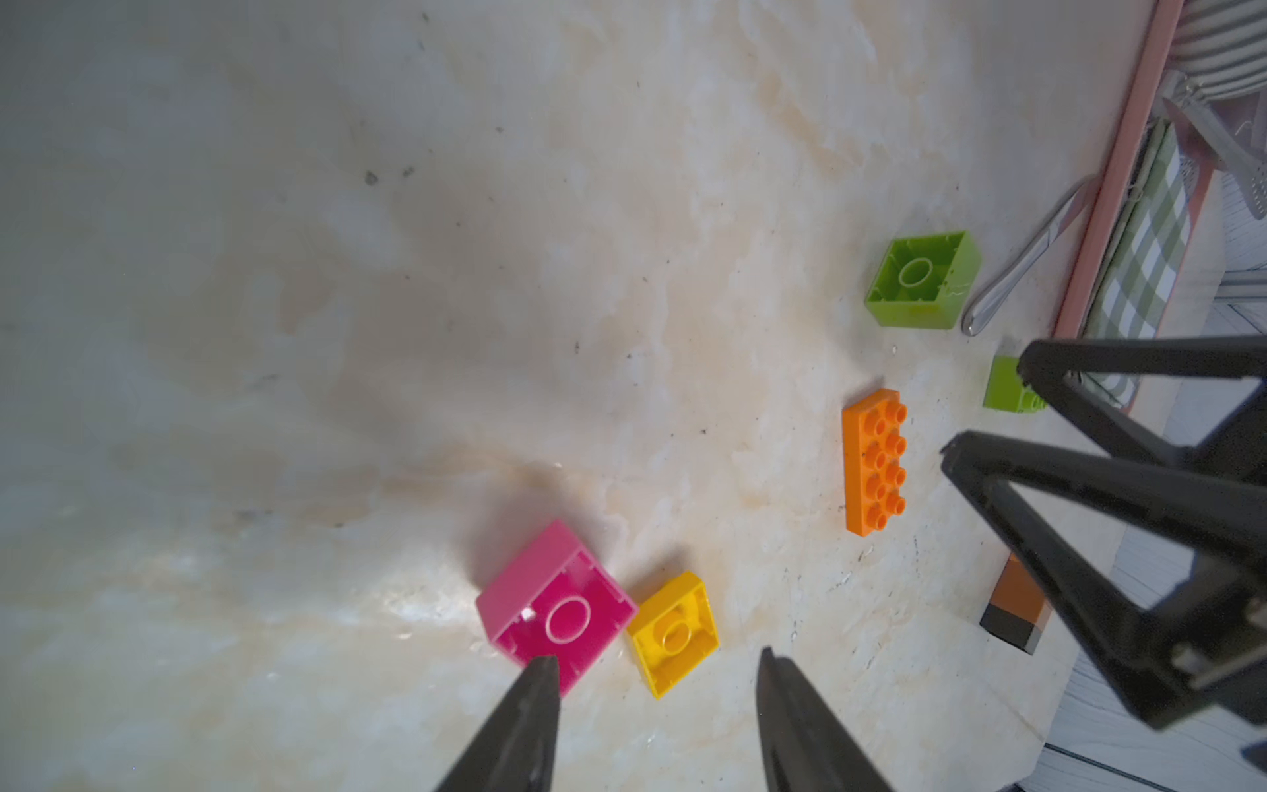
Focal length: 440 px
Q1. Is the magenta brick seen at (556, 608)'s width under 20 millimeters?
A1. Nope

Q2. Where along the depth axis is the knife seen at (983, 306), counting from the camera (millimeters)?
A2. About 254 millimeters

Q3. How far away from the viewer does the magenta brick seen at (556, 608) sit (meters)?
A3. About 0.122 meters

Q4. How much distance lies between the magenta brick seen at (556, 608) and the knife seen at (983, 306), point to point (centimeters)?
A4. About 27.6 centimeters

